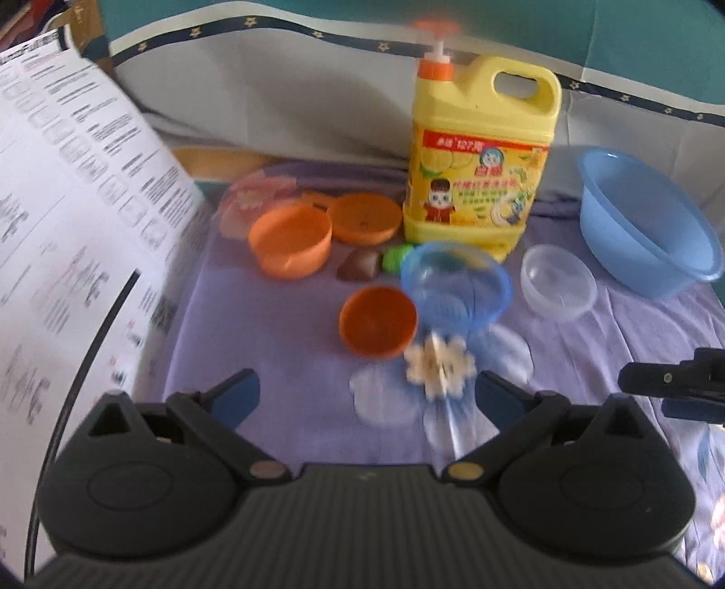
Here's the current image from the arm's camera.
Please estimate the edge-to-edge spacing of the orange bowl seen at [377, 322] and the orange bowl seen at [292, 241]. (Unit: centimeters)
7.1

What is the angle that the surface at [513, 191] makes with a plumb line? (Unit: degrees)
3

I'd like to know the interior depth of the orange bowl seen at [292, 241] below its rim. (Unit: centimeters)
2.5

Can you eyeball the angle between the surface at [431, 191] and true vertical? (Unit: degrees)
1

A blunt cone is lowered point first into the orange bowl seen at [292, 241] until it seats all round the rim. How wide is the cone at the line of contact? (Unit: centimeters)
8.6

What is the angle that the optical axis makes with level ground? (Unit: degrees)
50

